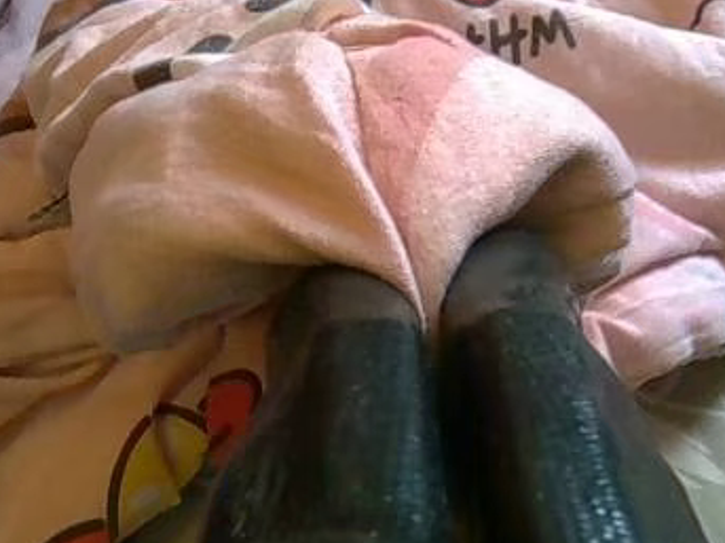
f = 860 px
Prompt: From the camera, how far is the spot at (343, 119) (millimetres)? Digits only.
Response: 90

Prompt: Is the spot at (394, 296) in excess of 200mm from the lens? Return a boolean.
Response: False

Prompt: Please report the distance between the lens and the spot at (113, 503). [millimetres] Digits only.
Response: 286

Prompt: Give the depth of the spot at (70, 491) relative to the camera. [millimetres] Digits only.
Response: 289

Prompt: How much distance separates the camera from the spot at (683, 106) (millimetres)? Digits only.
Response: 350

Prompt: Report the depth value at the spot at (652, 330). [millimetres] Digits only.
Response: 291

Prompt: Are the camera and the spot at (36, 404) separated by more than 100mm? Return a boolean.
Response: True

